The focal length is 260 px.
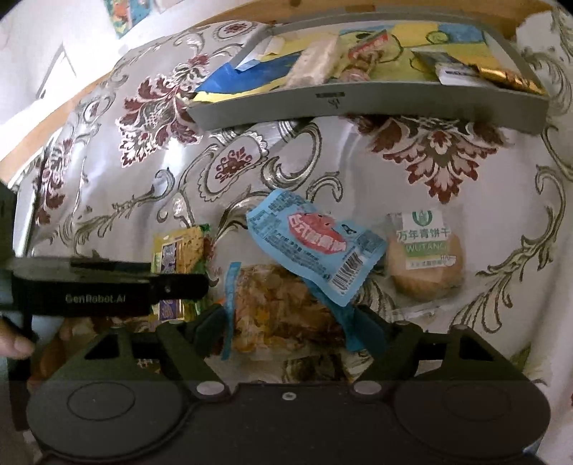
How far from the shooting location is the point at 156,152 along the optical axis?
0.292 metres

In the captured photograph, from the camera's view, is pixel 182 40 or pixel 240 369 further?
pixel 182 40

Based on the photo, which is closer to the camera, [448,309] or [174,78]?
[448,309]

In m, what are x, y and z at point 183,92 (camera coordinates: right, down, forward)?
(-0.148, -0.214, 0.307)

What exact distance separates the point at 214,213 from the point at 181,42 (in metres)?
0.342

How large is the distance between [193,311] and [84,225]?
0.206 meters

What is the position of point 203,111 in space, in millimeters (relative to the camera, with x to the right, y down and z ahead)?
(-93, -145, 252)

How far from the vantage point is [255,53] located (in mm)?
332

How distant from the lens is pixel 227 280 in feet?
0.569

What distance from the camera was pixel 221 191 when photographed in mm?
232

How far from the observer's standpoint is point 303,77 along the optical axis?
0.704 ft

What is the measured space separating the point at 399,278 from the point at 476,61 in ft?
0.930

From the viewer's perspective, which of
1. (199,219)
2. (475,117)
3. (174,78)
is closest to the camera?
(475,117)

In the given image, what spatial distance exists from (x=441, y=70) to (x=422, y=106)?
3.6cm

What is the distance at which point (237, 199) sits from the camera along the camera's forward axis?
21.7 centimetres

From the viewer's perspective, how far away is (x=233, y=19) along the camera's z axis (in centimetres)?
37.0

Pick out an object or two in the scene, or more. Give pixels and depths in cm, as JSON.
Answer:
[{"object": "grey tray", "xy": [358, 104], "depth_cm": 18.9}]

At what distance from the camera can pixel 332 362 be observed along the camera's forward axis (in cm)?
13.4
